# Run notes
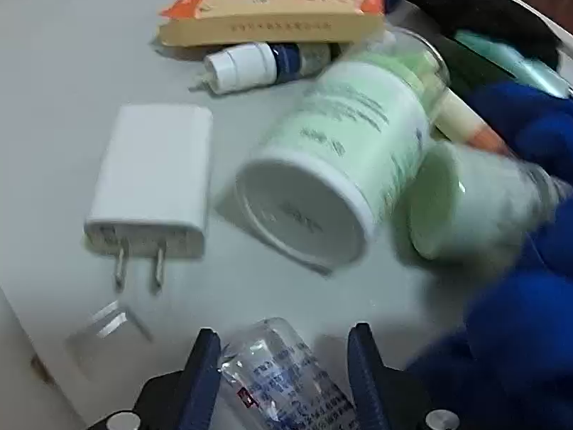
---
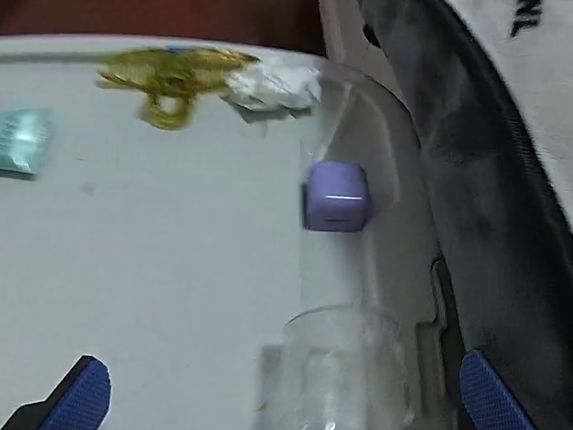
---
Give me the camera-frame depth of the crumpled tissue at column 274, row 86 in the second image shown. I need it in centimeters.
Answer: 24.8
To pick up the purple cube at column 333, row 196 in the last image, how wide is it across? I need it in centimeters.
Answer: 3.7
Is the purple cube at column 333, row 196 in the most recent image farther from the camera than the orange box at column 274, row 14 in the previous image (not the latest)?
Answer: Yes
